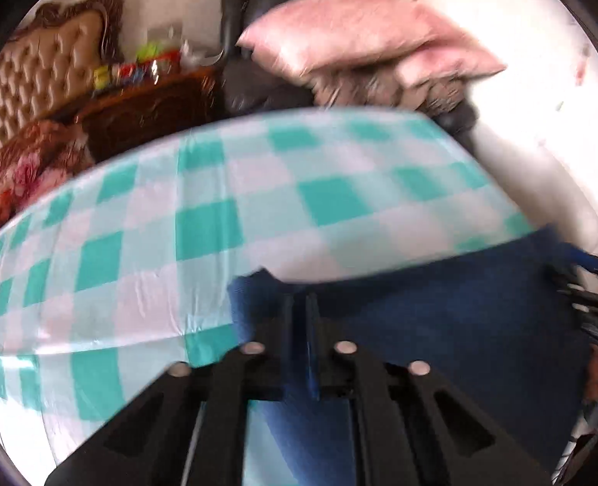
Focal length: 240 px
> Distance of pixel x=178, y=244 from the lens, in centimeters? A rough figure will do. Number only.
17
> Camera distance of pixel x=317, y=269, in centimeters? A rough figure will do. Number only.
17
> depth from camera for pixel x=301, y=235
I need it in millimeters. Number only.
183
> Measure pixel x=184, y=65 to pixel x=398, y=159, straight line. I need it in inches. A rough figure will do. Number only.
39
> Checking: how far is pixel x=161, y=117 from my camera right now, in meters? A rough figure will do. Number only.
0.67
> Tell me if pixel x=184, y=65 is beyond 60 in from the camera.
No.
